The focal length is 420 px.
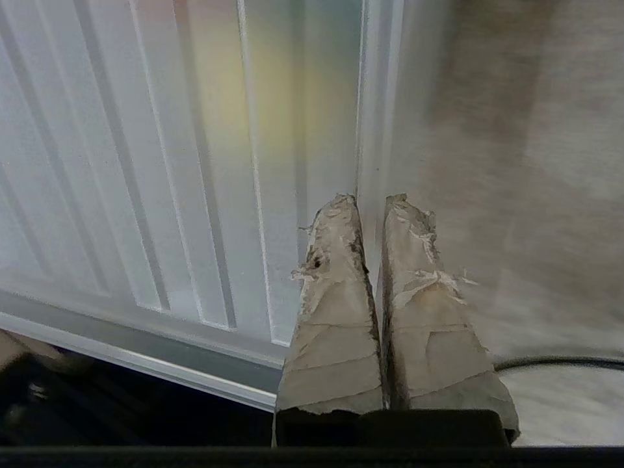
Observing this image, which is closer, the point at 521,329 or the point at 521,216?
the point at 521,216

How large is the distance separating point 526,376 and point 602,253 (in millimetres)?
127

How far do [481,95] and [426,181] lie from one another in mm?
56

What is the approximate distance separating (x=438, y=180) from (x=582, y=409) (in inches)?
7.62

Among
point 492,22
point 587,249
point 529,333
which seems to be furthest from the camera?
point 529,333

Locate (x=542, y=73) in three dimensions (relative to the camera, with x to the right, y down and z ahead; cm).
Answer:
(8.7, -6.0, 15.2)

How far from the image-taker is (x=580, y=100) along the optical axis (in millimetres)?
151

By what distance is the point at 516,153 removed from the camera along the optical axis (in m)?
0.18

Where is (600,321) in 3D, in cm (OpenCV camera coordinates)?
(15.3, 4.6, 21.3)

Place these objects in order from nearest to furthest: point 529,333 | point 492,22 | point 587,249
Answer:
point 492,22 < point 587,249 < point 529,333

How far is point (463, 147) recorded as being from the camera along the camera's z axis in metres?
0.19

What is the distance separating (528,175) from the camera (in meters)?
0.18

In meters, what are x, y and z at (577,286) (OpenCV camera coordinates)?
(0.136, 0.027, 0.207)

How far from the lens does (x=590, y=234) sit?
184 mm

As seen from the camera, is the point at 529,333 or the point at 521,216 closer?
the point at 521,216

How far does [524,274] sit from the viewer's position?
0.724ft

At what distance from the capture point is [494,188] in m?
0.20

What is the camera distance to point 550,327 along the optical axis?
0.24 m

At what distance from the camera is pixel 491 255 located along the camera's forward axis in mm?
225

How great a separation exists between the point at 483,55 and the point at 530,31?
1.8 cm

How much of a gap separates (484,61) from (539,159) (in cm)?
4.9

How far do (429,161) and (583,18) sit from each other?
8.7 centimetres
